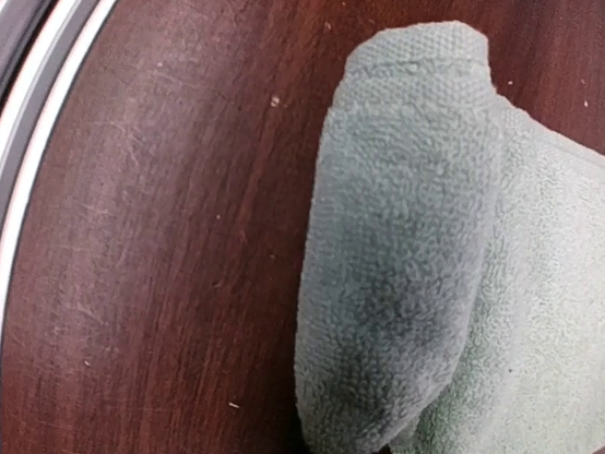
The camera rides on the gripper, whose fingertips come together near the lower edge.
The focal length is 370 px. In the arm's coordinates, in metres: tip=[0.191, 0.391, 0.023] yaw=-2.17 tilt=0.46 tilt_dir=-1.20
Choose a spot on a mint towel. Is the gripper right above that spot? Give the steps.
Mint towel: at (439, 171)
Where the gripper would land: (329, 413)
Error right in the image ~ 0.012 m
Error up in the image ~ 0.066 m
Image right, in the arm's axes = (cos(yaw), sin(yaw)) = (cos(-2.17), sin(-2.17)) = (-0.564, -0.826)
Image up, in the arm's axes = (-sin(yaw), cos(yaw)) = (0.826, -0.564)
Move = error right * image right + error up * image up = 0.012 * (-0.564, -0.826) + 0.066 * (0.826, -0.564) = (0.048, -0.047) m
Target = tip + move = (0.191, 0.391) + (0.048, -0.047) = (0.239, 0.344) m
Distance to move = sqrt(0.048**2 + (-0.047)**2) = 0.067 m
Lined up (within 0.02 m)? 0.067 >= 0.02, so no
